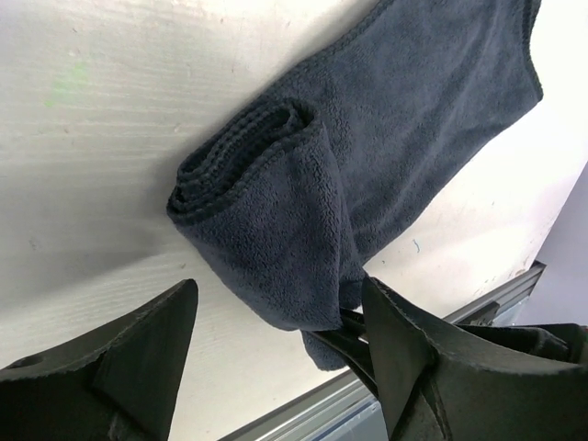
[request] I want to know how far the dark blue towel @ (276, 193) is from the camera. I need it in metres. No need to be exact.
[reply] Approximately 0.15 m.
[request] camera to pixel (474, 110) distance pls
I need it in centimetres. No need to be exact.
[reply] Estimated at 25 cm.
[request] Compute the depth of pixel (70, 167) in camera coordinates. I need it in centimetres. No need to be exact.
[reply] 12 cm or so.
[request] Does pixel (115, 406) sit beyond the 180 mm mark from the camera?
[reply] no
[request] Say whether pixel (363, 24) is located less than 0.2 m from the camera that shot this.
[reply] yes
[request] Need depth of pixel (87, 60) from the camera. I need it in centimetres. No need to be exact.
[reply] Close to 11 cm.
